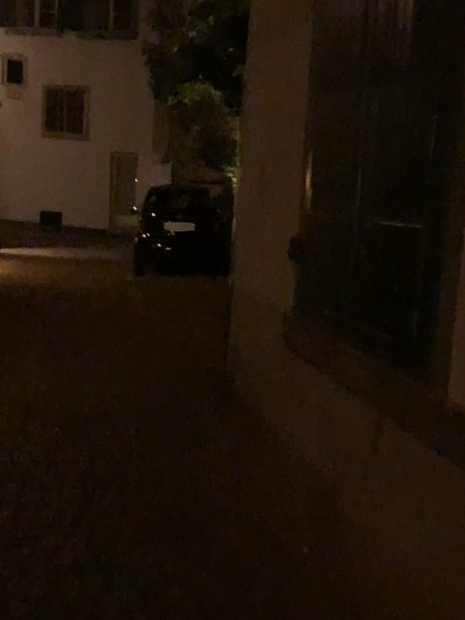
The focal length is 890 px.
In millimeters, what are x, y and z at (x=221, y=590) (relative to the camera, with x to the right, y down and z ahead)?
(-42, 1035, 3260)

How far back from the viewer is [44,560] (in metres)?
3.45

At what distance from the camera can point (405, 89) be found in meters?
2.82

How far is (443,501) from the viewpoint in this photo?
2516mm

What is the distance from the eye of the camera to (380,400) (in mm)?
2980

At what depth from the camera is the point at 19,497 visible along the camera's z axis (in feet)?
13.7

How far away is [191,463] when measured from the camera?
483cm

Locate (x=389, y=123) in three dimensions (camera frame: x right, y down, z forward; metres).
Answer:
(0.51, -0.60, 2.94)

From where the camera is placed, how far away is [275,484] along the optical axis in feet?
14.5

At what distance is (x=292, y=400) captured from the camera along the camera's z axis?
4.07m

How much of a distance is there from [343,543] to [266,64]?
2.24 m

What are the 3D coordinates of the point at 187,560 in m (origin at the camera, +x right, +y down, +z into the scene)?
(-0.18, 1.00, 3.51)

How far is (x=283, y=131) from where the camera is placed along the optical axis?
422 cm
